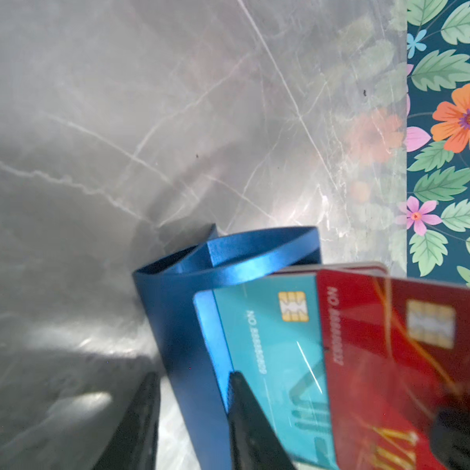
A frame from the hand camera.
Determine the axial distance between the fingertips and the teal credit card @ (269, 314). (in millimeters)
6 millimeters
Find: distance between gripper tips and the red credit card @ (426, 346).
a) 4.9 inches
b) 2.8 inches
b
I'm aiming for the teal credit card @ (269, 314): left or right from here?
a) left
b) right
b
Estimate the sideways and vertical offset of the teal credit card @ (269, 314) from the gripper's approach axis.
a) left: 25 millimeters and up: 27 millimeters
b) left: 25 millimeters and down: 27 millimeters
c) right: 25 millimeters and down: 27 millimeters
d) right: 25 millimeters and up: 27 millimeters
d
